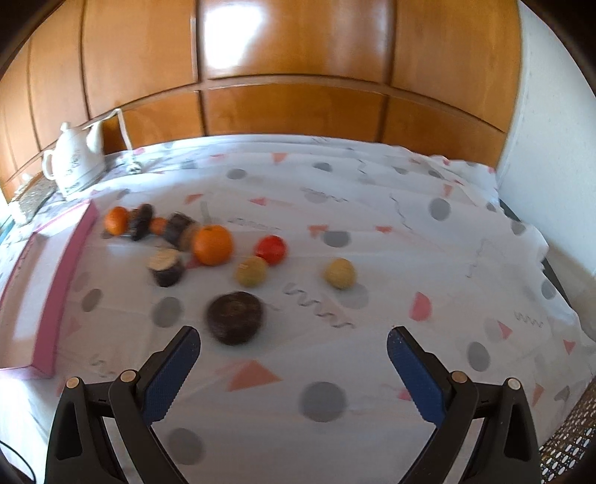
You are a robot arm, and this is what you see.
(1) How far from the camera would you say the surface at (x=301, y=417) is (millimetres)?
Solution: It's roughly 122 mm from the lens.
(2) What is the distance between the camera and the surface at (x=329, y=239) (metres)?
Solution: About 0.247 m from the camera.
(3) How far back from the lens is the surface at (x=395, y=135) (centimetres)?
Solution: Approximately 41.3 cm.
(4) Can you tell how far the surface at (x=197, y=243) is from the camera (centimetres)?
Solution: The surface at (x=197, y=243) sits about 20.1 cm away.
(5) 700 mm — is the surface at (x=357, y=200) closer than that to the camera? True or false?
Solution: true
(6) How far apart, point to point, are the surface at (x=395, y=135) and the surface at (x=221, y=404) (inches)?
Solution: Around 21.3 in, point to point.
